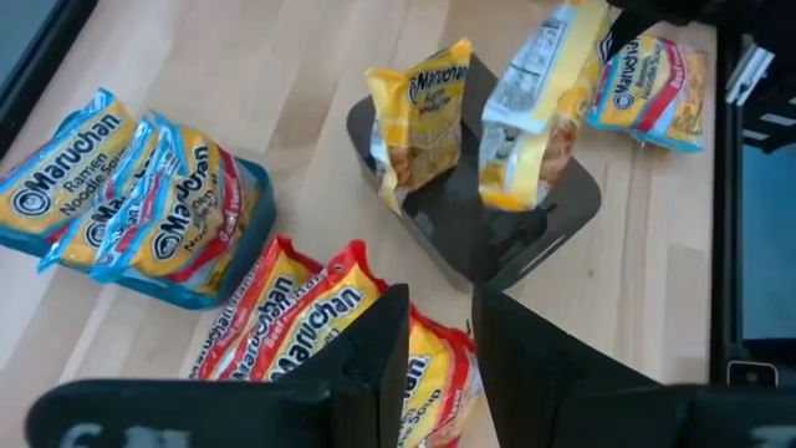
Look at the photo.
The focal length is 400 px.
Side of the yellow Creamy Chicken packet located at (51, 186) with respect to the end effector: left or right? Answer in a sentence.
The lateral correction needed for the yellow Creamy Chicken packet located at (51, 186) is to the left.
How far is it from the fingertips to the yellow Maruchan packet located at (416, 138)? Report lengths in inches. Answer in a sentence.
The yellow Maruchan packet located at (416, 138) is located 8.8 in from the end effector's fingertips.
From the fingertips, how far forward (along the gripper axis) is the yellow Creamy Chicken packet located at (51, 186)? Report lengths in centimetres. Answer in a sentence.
In the gripper's forward direction, the gap from the tips to the yellow Creamy Chicken packet located at (51, 186) measures 19.7 cm.
